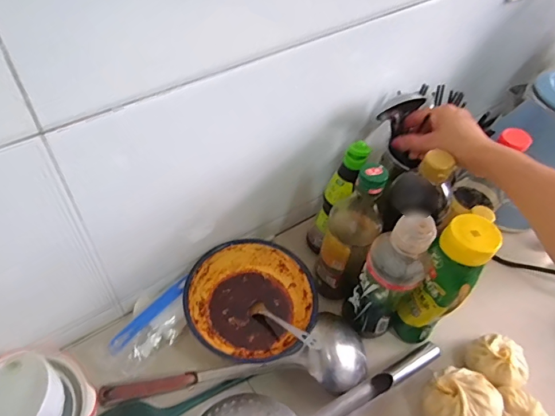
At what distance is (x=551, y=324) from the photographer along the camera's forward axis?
0.652m

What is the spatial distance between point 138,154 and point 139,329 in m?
0.271

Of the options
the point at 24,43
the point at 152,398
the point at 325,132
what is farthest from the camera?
the point at 24,43

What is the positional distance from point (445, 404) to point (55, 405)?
45.3cm

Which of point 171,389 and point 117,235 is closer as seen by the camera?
point 171,389

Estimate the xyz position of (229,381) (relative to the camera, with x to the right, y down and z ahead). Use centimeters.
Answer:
(-6.1, 22.0, 53.6)

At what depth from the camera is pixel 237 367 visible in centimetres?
54.0

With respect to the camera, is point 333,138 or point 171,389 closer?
point 171,389

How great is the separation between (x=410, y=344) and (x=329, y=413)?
0.161 meters

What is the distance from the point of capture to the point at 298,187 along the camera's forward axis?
2.182 feet

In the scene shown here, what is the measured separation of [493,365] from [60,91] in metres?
1.201

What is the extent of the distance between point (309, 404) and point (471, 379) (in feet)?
0.655

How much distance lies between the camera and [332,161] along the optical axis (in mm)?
653

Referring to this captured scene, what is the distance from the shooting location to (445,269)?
1.630 ft

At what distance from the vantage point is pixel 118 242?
25.99 inches

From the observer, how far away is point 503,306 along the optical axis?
2.238 feet

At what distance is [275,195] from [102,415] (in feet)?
1.264

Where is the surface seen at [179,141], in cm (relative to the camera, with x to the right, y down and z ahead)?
(-15.8, -10.7, 66.8)

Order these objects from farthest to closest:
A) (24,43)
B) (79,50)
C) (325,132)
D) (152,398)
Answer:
(79,50) → (24,43) → (325,132) → (152,398)

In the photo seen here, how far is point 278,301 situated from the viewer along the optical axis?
24.05 inches

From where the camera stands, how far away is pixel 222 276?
2.045ft

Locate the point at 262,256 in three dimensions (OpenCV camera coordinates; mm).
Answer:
(-23, 73, 635)
